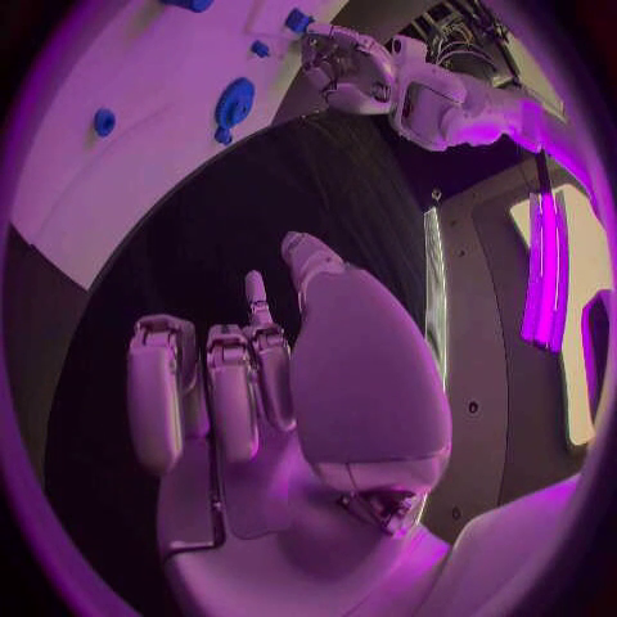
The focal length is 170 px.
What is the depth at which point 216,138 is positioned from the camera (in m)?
0.18

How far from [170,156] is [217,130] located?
0.07 metres

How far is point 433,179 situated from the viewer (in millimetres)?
1963

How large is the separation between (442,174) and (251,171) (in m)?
3.07

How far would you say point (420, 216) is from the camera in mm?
2210

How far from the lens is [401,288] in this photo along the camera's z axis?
4.428 ft

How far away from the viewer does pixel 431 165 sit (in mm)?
1837

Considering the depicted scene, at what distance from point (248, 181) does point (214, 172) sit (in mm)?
65

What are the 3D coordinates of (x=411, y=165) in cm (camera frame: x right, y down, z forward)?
(155.6, -166.7, 192.3)

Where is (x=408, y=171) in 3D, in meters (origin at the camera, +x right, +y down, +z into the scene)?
(1.525, -1.619, 2.007)

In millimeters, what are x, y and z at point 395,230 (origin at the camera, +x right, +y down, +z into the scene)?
(800, -550, 1365)

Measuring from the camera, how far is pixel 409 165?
6.360 ft

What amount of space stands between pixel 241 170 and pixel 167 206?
0.14m

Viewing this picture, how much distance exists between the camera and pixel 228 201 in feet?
0.80

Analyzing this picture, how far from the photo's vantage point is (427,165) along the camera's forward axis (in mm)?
1859

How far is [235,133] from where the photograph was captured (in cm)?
21.4
